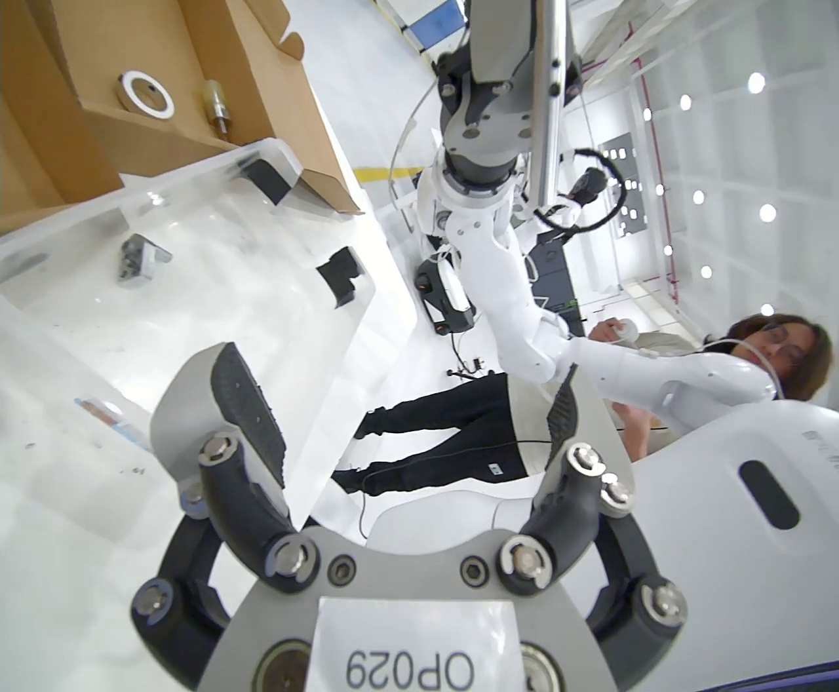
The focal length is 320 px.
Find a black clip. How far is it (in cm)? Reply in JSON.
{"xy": [337, 276], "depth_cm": 40.7}
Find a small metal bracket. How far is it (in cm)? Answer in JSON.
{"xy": [141, 259], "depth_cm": 23.7}
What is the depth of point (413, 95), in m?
4.48
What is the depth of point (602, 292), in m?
6.14
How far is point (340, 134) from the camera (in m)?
2.22
